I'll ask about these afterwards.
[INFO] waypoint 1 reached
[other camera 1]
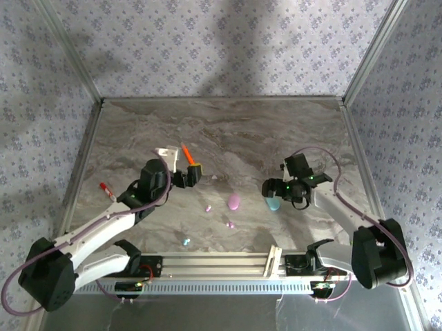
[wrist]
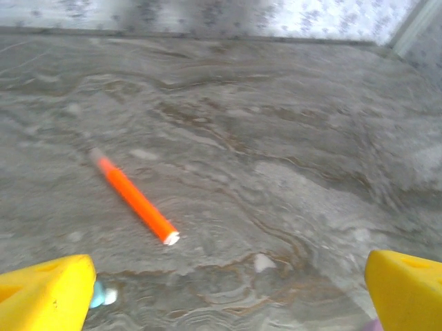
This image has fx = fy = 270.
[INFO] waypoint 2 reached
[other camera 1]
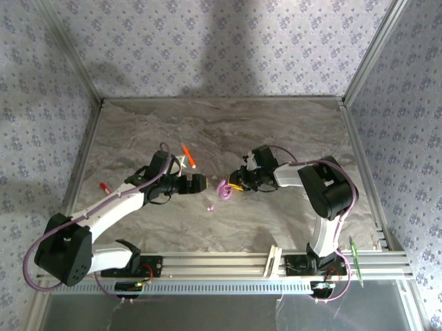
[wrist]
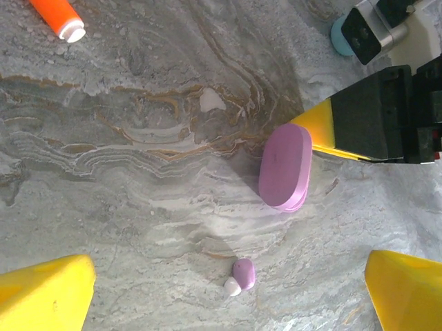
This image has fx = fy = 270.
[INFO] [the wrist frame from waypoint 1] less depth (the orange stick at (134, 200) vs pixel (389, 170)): orange stick at (134, 200)
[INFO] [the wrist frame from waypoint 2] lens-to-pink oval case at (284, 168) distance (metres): 0.181
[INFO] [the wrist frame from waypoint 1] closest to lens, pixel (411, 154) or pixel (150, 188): pixel (150, 188)
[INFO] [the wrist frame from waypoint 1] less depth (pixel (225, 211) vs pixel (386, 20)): pixel (225, 211)
